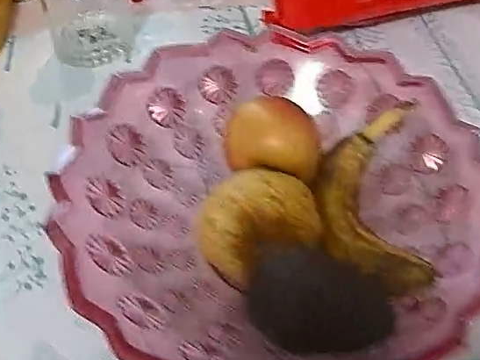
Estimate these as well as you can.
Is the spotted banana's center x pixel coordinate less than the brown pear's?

No

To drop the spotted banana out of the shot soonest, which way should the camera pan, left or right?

Left

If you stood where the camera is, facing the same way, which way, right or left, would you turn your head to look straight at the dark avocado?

Right

